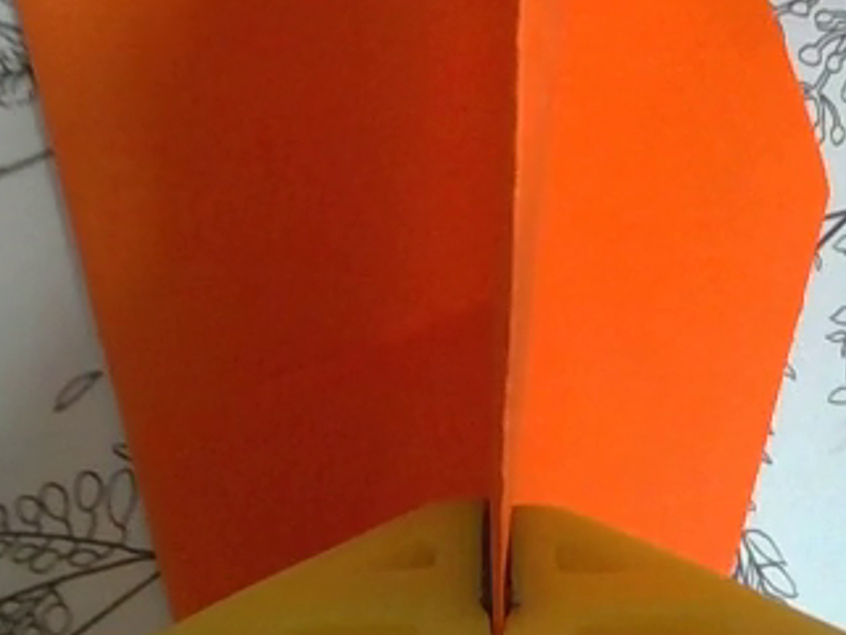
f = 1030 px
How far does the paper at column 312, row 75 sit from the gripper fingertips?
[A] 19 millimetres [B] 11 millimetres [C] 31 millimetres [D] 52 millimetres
D
